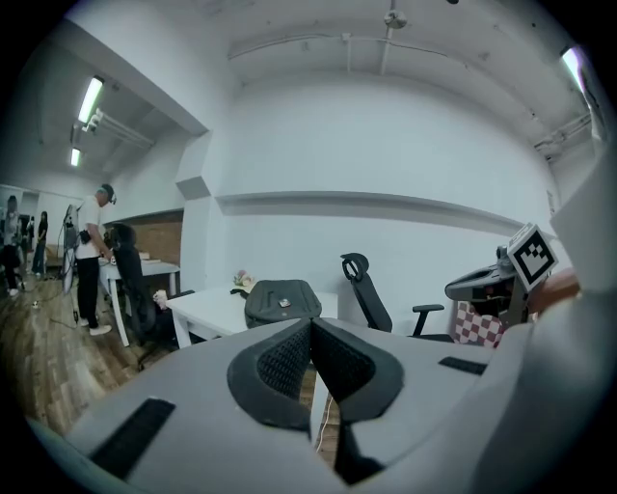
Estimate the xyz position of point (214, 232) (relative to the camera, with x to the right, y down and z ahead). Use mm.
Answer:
(-870, -135, 1190)

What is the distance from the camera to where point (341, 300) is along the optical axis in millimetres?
1120

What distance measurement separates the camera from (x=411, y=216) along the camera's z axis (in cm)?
104.0

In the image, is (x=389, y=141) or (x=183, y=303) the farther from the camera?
(x=389, y=141)

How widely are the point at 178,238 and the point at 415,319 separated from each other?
2640 mm

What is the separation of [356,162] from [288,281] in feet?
3.156

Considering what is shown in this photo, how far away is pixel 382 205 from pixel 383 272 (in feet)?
1.778

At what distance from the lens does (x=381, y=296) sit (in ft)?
3.514

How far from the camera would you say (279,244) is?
120.5 cm

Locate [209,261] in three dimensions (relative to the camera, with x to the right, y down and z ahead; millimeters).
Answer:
(-892, 136, 1148)

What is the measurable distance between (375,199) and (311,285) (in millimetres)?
855

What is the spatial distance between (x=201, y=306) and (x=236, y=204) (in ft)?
3.330

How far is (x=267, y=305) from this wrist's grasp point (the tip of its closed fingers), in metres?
0.560

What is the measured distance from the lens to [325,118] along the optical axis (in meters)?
1.004

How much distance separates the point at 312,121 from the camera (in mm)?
1019

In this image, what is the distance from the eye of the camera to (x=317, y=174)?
1009 mm

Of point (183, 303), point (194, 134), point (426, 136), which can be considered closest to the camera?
point (183, 303)

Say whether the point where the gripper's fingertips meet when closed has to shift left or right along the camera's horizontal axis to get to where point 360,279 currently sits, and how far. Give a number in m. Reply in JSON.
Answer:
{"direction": "right", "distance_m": 0.239}

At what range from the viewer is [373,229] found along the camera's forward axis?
42.86 inches

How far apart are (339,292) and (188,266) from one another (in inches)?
55.47

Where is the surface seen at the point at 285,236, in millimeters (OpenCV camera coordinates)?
(-198, -82, 1196)

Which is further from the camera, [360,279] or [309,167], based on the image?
[309,167]

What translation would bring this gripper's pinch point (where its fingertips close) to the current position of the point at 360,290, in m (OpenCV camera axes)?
(0.222, 0.149, 0.519)

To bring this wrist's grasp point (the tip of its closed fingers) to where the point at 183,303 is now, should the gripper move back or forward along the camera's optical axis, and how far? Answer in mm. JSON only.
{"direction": "forward", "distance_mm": 427}

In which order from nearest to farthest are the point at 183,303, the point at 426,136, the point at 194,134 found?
the point at 183,303 → the point at 426,136 → the point at 194,134

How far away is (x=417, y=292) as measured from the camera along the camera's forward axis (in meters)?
1.021

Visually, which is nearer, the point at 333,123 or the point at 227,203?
the point at 333,123
